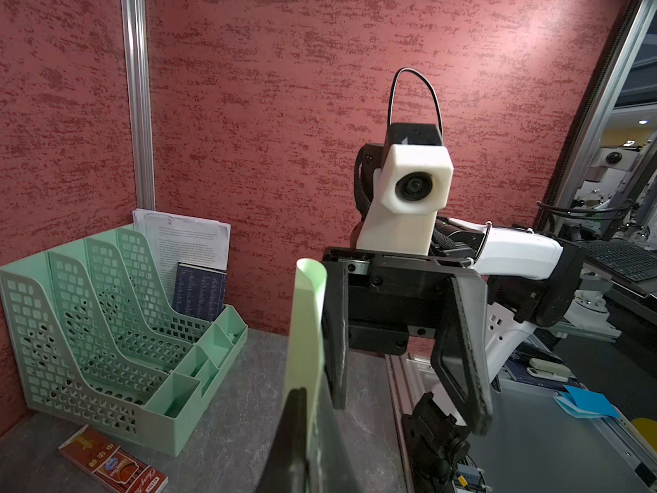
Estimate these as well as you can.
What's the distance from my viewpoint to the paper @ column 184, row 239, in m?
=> 0.730m
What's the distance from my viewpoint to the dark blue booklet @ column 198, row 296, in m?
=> 0.731m
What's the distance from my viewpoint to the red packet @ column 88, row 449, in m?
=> 0.473m
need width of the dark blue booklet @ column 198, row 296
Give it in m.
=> 0.130m
